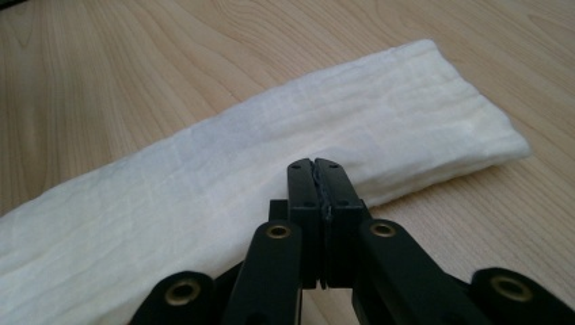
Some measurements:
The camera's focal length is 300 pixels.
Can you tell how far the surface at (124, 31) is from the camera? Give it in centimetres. approximately 21.3 cm
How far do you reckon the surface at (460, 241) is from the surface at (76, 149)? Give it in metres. approximately 0.194 m
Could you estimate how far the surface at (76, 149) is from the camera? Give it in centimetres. approximately 16.1 cm
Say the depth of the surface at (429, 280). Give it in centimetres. approximately 5.3 cm
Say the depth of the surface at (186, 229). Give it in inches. approximately 3.9 in
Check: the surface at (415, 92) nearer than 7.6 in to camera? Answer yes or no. yes
